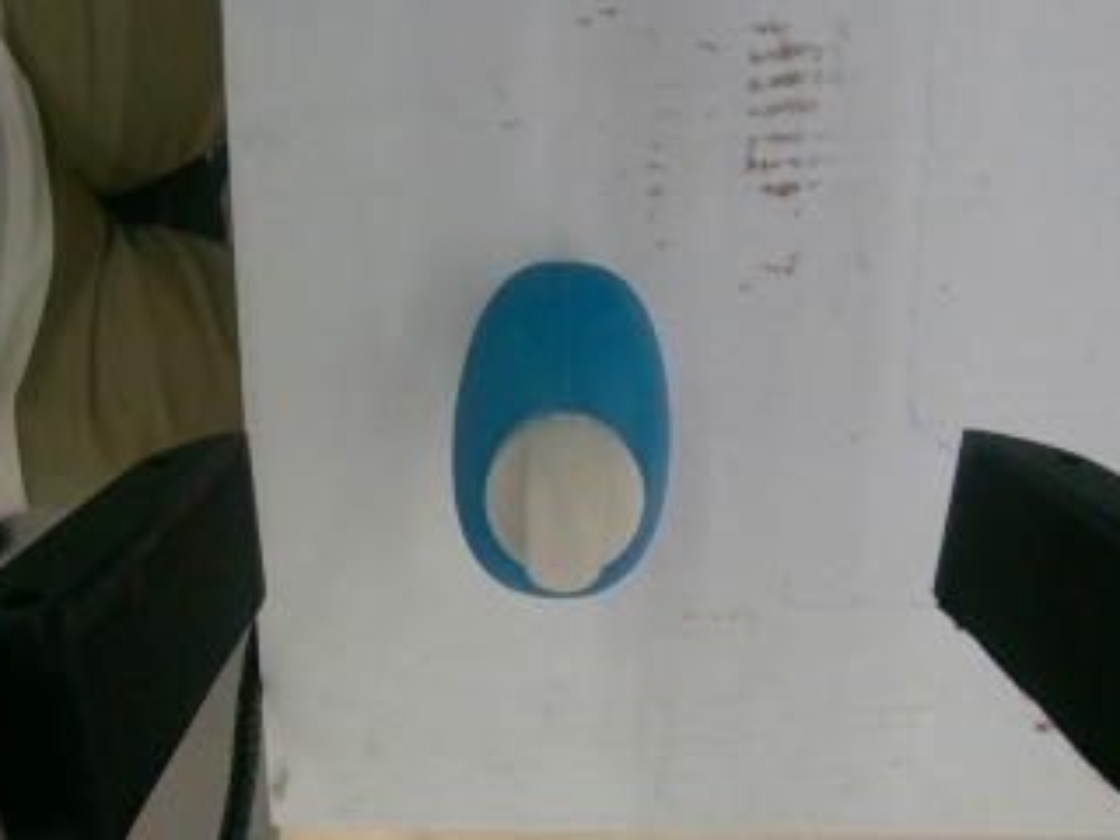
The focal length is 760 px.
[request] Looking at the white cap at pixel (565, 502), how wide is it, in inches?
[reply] 1.3 inches
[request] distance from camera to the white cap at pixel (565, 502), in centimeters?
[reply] 15.0 centimeters
